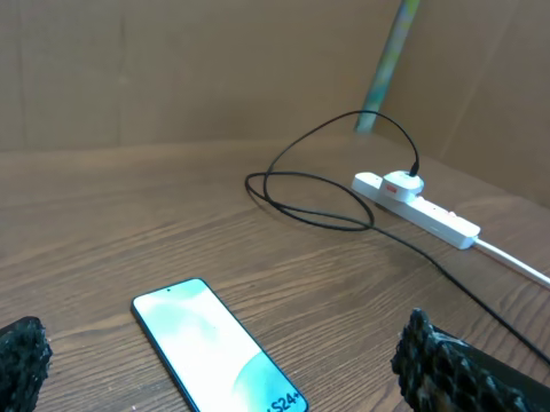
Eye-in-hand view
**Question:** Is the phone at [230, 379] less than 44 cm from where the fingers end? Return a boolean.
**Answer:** true

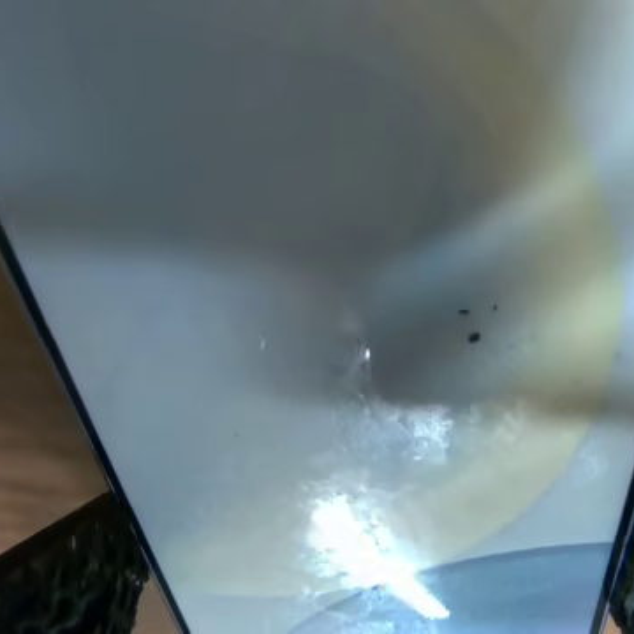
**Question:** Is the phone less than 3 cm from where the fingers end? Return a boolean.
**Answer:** false

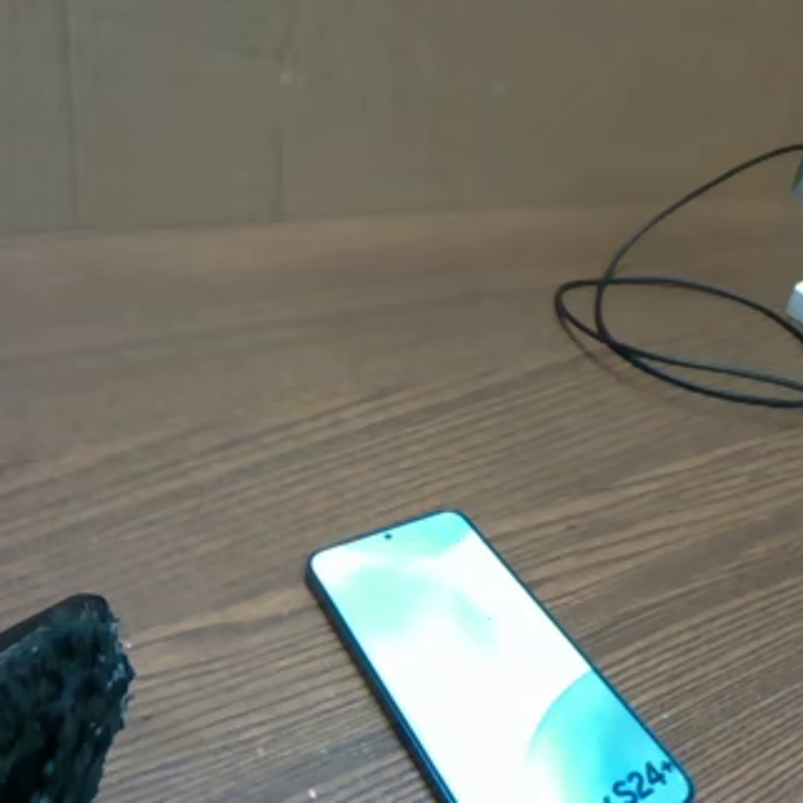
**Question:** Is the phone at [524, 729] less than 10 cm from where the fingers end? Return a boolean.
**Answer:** false

